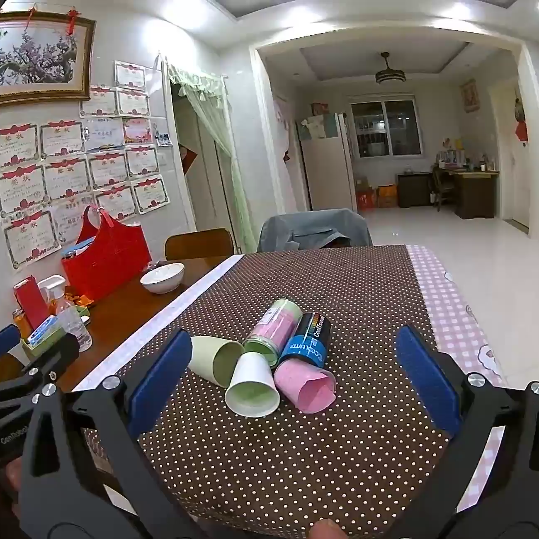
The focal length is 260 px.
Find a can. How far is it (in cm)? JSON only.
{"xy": [307, 345], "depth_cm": 35.5}
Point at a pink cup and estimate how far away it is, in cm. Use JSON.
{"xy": [307, 386], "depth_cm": 31.1}
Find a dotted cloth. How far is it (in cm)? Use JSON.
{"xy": [351, 463], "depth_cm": 21.5}
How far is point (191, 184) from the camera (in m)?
2.402
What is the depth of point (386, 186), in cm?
446.9
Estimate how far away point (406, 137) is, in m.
4.236
